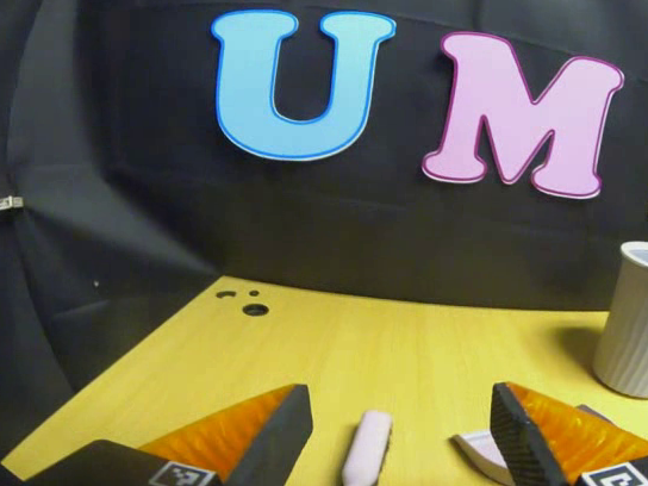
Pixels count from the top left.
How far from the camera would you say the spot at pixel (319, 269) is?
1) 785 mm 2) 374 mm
1
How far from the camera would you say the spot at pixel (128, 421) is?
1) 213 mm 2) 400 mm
2
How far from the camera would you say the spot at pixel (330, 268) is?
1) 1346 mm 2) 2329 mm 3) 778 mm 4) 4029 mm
3
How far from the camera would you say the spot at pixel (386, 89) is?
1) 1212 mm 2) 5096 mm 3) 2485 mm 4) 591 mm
4
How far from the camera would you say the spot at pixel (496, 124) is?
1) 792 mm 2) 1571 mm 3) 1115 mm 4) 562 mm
4
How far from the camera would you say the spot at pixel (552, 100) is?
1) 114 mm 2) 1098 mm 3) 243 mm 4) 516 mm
4
